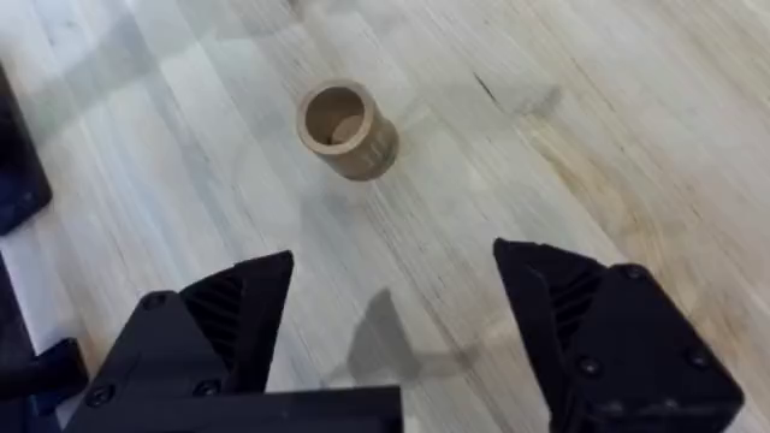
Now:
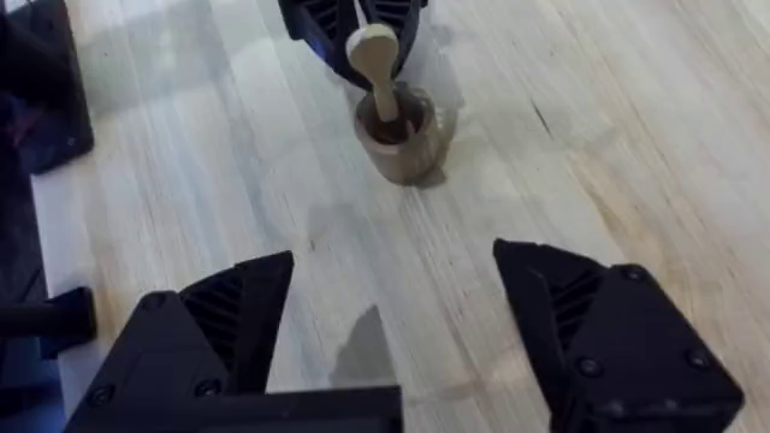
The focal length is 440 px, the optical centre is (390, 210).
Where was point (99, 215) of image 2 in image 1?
[70, 265]
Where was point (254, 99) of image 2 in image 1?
[201, 121]
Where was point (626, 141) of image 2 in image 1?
[572, 96]
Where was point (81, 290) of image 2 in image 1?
[65, 341]
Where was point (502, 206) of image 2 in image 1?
[461, 184]
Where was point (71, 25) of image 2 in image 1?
[7, 79]
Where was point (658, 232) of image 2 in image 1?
[617, 182]
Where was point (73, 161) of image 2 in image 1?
[35, 216]
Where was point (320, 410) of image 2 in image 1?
on the gripper
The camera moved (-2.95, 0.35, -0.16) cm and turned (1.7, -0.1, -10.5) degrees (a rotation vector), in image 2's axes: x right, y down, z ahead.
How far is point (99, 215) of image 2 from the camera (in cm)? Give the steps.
Same point in image 1: (70, 265)
Lens distortion: small
Without the rotation = (70, 265) rotated by (-1.7, 0.1, 10.5) degrees = (65, 219)
Shift in x = 65 - 99 = -34 px
Pixels from centre = 65 - 390 = -325 px
Depth = (focal length * move right - pixels from centre * move ahead) / shift = (440 * (-2.95) - (-325) * (-0.16)) / (-34) = (-1298 - 52) / (-34) = -1350 / (-34) = 39.7 cm
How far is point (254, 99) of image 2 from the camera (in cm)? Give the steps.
Same point in image 1: (201, 121)
Lens distortion: small
Without the rotation = (201, 121) rotated by (-1.7, 0.1, 10.5) degrees = (221, 102)
Shift in x = 221 - 254 = -33 px
Pixels from centre = 221 - 390 = -169 px
Depth = (focal length * move right - pixels from centre * move ahead) / shift = (440 * (-2.95) - (-169) * (-0.16)) / (-33) = (-1298 - 27.04) / (-33) = -1325.04 / (-33) = 40.2 cm
